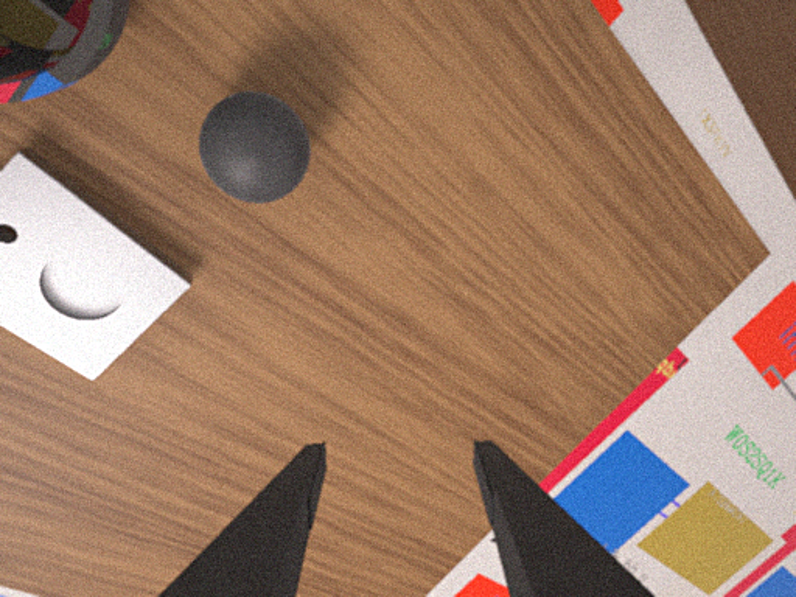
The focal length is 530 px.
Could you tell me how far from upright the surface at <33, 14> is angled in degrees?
90
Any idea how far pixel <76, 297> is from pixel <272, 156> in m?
0.11
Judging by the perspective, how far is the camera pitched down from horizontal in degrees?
61
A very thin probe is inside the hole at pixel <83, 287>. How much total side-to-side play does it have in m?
0.03
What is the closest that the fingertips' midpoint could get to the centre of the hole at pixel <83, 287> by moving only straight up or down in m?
0.11
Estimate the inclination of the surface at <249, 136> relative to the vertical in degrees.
67
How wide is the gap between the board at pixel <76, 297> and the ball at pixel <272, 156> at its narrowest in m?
0.04
